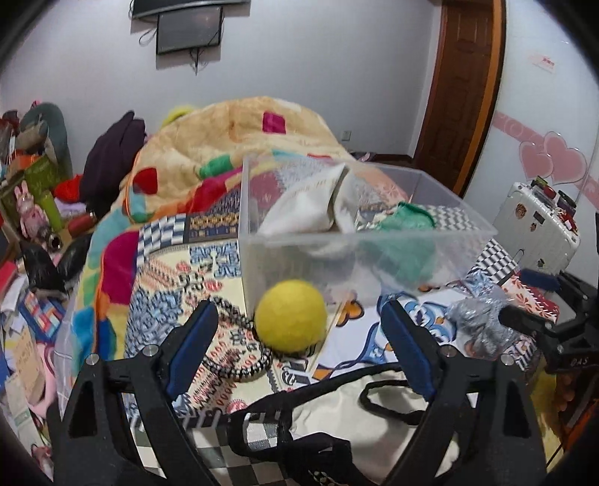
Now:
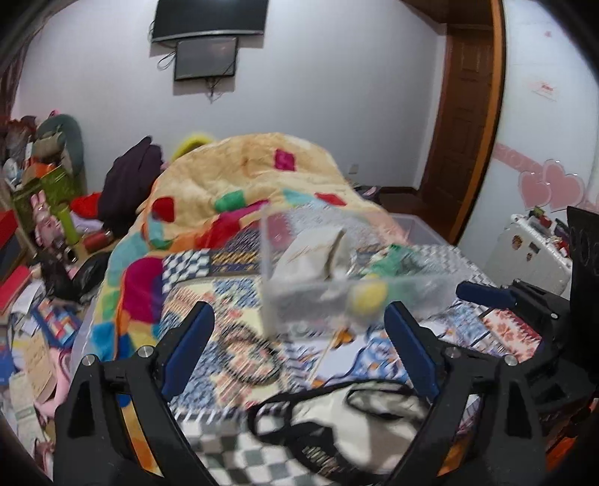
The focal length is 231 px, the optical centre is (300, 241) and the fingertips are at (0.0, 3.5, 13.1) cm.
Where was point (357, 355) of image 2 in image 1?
[369, 333]
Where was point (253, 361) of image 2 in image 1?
[236, 348]
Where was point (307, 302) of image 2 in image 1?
[302, 264]
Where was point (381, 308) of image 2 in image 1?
[393, 275]
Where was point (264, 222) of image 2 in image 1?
[247, 174]
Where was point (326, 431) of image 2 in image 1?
[339, 446]
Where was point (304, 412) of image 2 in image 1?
[304, 417]
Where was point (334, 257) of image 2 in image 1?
[338, 199]
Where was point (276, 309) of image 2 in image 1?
[263, 275]
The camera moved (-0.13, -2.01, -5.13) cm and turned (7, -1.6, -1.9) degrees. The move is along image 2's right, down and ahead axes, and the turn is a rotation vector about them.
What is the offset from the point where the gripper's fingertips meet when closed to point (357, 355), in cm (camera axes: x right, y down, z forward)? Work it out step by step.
Same point in image 1: (369, 333)
Lens distortion: too large to triangulate
Depth by eye ~ 20.7 cm
Right of the camera ~ 5.8 cm
Down from the camera ~ 11.5 cm
From the fingertips = (right, down, depth) - fingertips = (5.8, 11.5, 20.7) - (0.0, 3.5, 13.1) = (5.8, 8.0, 7.6) cm
Between the fingers? no
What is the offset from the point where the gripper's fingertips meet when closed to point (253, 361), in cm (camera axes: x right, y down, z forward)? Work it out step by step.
Same point in image 1: (236, 348)
Lens distortion: too large to triangulate
Depth by eye ~ 19.0 cm
Right of the camera ~ -4.3 cm
Down from the camera ~ 11.2 cm
From the fingertips = (right, down, depth) - fingertips = (-4.3, 11.2, 19.0) - (0.0, 3.5, 13.1) = (-4.3, 7.7, 5.9) cm
Between the fingers? no
